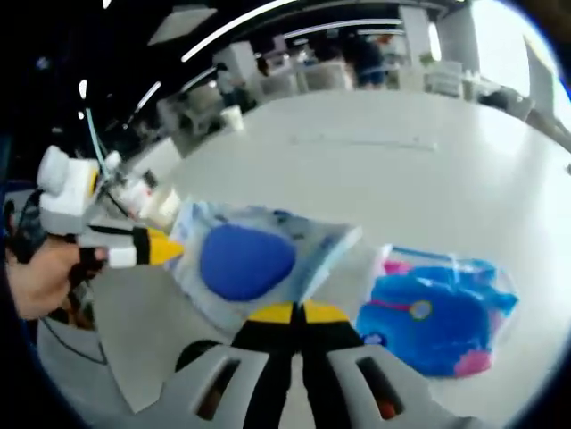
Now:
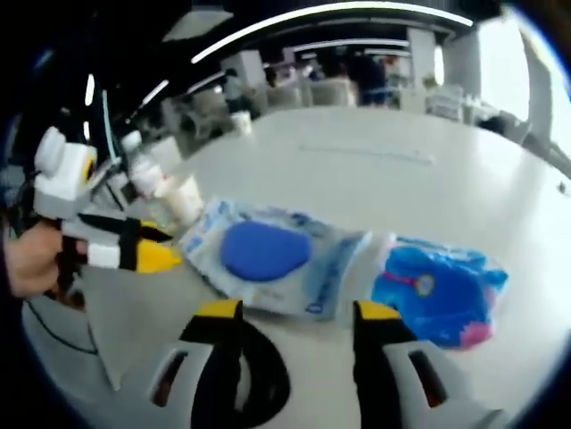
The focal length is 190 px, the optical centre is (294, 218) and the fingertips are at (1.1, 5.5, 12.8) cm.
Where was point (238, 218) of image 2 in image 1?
[215, 222]
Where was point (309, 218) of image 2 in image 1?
[290, 214]
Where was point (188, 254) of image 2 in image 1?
[171, 270]
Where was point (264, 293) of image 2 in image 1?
[244, 315]
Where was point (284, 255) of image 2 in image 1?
[264, 265]
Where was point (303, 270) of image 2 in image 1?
[284, 284]
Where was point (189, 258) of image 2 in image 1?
[173, 275]
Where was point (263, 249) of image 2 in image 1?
[242, 262]
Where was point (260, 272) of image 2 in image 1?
[241, 288]
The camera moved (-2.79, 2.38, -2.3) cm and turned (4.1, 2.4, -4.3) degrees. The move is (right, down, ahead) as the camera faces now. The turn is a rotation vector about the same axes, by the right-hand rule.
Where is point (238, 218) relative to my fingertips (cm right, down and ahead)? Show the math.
Same point in image 1: (215, 222)
Lens distortion: too large to triangulate
Depth ≈ 24.4 cm
Right of the camera = (x - centre x) × depth / focal length = (238 - 294) × 24.4 / 190 = -7.2 cm
Down from the camera = (y - centre y) × depth / focal length = (218 - 218) × 24.4 / 190 = 0.0 cm
Offset = (right, down, depth) - fingertips = (-7.2, 0.0, 24.4) - (1.1, 5.5, 12.8) = (-8.3, -5.5, 11.6) cm
If I closed now, would that point be between the fingertips? no
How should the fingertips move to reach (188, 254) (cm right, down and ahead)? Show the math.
Same point in image 1: (171, 270)
Lens distortion: too large to triangulate
Depth ≈ 21.1 cm
Right of the camera ≈ -13.3 cm
Down from the camera ≈ 4.5 cm
Offset = (right, down, depth) - fingertips = (-13.3, 4.5, 21.1) - (1.1, 5.5, 12.8) = (-14.4, -1.0, 8.3) cm
If I closed now, would that point be between the fingertips? no
